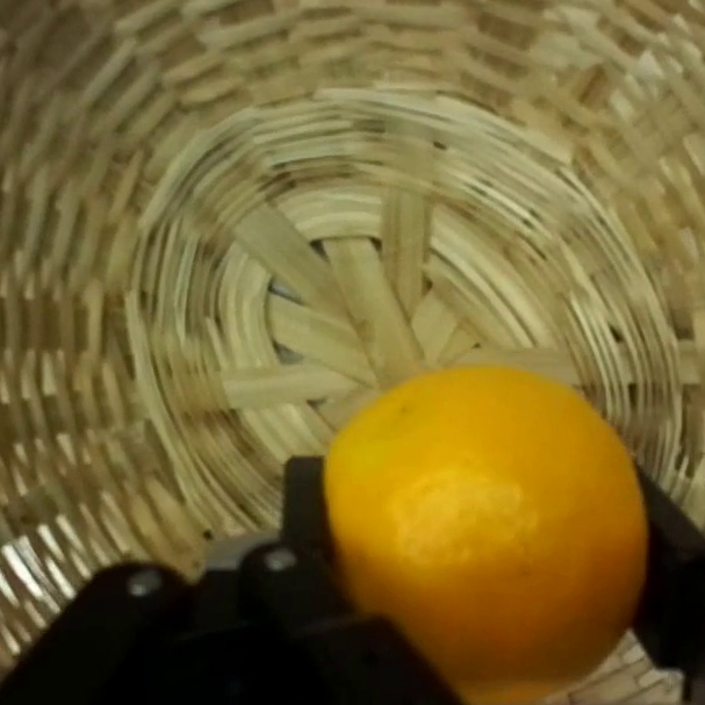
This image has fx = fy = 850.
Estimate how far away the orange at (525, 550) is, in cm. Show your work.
Real size ~ 5.5 cm
Opposite edges: (365, 408), (621, 636)
Apparent size = sqrt((621 - 365)**2 + (636 - 408)**2) = 343 px
Distance from the camera = focal length * real size / apparent size = 850 * 5.5 / 343 = 13.6 cm
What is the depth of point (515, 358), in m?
0.170
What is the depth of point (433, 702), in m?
0.087
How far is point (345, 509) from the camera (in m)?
0.136
